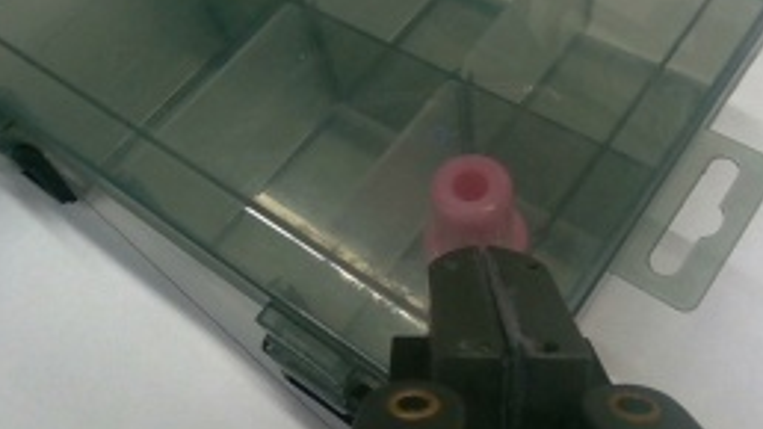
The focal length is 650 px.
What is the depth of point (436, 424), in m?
0.07
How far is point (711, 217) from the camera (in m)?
0.14
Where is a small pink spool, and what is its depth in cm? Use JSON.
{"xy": [471, 190], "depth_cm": 13.5}
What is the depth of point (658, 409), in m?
0.07
